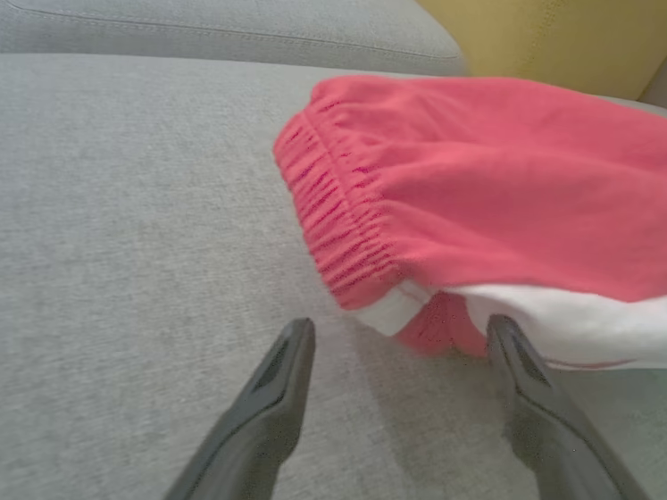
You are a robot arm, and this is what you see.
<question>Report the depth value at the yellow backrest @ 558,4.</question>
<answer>Estimated at 51.5 cm.</answer>
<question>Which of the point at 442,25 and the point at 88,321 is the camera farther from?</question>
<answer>The farther one is the point at 442,25.</answer>
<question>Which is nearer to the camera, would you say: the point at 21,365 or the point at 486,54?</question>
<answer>It looks like the point at 21,365 is nearer.</answer>
